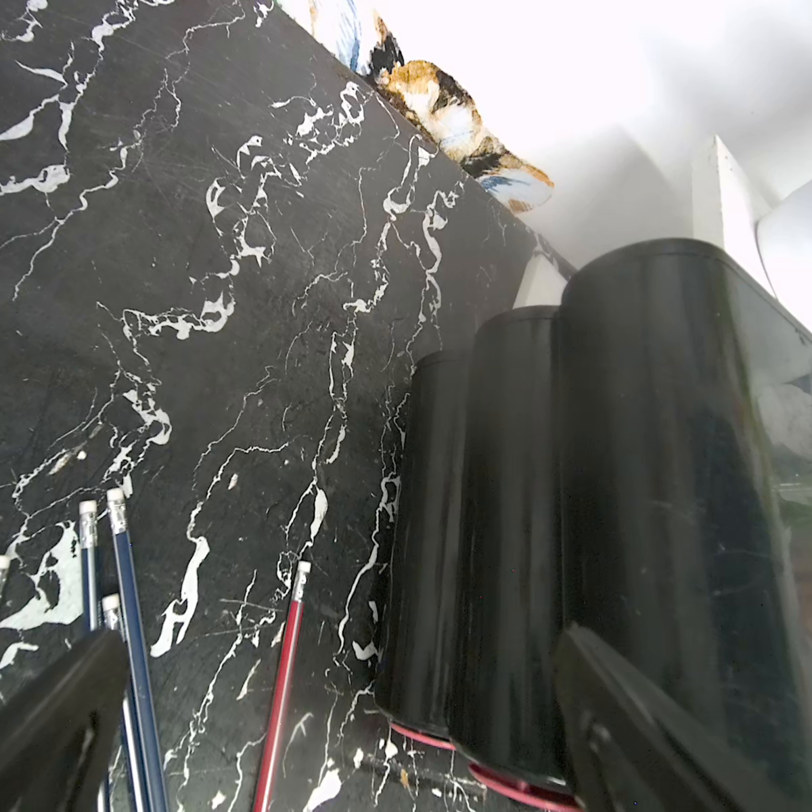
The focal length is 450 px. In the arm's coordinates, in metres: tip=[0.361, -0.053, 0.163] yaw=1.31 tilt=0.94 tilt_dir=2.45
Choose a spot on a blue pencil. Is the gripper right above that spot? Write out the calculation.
Blue pencil: pixel (151, 759)
Going straight down, the gripper lands at: (186, 612)
Offset right in the image: about -0.008 m
Offset up in the image: about -0.054 m
Image right, in the arm's axes = (cos(yaw), sin(yaw)) = (cos(1.31), sin(1.31)) = (0.258, 0.966)
Image up, in the arm's axes = (-sin(yaw), cos(yaw)) = (-0.966, 0.258)
Move = offset right * image right + offset up * image up = -0.008 * (0.258, 0.966) + (-0.054) * (-0.966, 0.258) = (0.050, -0.022) m
Target = tip + move = (0.361, -0.053) + (0.050, -0.022) = (0.411, -0.075) m
Length of the move = sqrt(0.050^2 + (-0.022)^2) = 0.055 m
Lined up (within 0.02 m)? 0.055 >= 0.02, so no
